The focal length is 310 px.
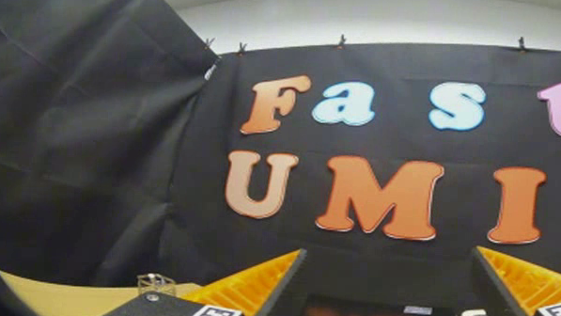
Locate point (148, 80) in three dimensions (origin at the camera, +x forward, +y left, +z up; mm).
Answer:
(1112, 553, 327)

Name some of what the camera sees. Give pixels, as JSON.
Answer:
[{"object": "wooden table", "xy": [63, 304]}]

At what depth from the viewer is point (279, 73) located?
1.24 metres

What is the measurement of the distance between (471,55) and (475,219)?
2.308 ft

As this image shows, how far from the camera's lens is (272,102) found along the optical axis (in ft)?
3.92

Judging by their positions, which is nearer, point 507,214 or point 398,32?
point 507,214

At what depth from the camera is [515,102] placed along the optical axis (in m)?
0.80

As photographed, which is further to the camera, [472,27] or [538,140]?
[472,27]

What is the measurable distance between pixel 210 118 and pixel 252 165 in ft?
1.05

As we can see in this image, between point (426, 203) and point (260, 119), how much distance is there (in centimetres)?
70.0

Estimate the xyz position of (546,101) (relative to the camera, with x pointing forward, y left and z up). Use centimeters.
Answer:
(74.1, -88.6, 22.8)

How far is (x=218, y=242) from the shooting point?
1.10m

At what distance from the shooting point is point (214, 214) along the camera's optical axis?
1.14 meters

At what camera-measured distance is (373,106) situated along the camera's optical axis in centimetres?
101.0

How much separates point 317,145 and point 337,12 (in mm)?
1675

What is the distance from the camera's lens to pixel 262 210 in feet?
3.47

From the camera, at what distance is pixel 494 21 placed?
1673 mm

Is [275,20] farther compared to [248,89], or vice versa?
[275,20]
